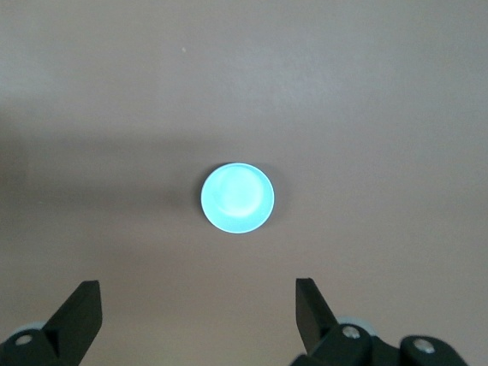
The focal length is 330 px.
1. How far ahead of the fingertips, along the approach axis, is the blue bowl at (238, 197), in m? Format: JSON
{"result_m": 0.409}
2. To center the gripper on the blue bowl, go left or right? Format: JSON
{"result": "right"}
